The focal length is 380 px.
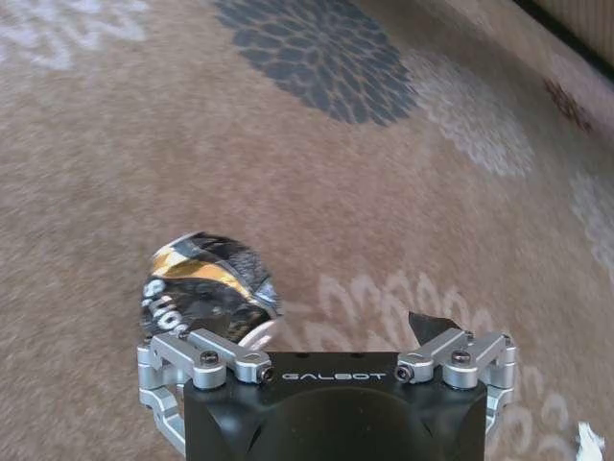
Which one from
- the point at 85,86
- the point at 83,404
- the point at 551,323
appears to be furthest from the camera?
the point at 551,323

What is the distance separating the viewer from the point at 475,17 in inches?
42.35

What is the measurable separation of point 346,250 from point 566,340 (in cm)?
35.5

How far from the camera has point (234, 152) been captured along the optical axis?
400mm

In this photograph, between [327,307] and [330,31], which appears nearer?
[327,307]

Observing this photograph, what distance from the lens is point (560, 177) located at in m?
0.783

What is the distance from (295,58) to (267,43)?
0.044 m

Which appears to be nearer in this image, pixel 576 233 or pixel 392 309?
pixel 392 309

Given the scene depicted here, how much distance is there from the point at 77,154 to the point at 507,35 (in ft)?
4.223

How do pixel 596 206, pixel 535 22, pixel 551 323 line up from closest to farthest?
pixel 551 323
pixel 596 206
pixel 535 22

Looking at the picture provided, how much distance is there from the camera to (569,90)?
1.155 meters

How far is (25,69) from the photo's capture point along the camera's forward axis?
33.0 centimetres

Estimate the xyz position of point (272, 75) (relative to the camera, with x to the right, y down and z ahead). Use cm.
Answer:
(-3.9, -20.8, 49.6)

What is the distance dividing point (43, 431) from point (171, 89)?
0.326m

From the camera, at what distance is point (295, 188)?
0.415m

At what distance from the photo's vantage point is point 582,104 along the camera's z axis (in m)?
1.157

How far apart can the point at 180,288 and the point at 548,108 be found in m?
1.076

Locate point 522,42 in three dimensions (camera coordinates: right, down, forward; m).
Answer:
(0.697, -0.602, 1.179)

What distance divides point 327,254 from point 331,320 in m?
0.071

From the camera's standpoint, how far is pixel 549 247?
2.012 ft

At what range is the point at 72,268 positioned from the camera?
272mm

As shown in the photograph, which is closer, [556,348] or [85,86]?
[85,86]

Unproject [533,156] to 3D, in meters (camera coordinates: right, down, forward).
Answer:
(0.478, -0.158, 0.769)
